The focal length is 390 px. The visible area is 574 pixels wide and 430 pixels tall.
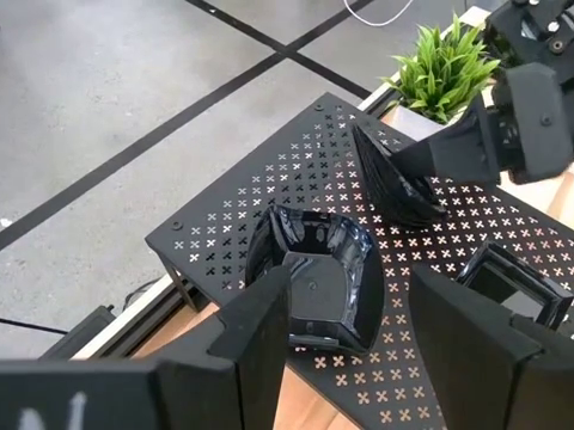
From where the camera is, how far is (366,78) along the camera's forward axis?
1907 millimetres

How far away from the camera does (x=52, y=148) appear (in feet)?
5.425

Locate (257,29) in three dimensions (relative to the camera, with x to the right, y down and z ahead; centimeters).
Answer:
(-15.7, -101.9, 214.0)

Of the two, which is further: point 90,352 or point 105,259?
point 105,259

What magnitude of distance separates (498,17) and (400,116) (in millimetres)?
236

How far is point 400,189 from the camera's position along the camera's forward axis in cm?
27.5

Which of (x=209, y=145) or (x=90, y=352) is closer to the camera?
(x=90, y=352)

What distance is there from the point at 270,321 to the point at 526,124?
6.45 inches

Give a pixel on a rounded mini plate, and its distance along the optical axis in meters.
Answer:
[315, 269], 0.257 meters

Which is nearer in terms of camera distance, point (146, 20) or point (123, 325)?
point (123, 325)

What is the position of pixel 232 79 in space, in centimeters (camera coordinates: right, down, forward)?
(-25.9, -65.4, 189.5)

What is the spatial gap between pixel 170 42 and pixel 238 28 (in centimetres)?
37.2

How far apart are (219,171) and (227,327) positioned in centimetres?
153.5

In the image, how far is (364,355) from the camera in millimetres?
236

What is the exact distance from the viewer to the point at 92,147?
5.416 feet

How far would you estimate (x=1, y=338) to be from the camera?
3.996ft

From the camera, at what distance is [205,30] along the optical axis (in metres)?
2.131

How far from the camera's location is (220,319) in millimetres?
74
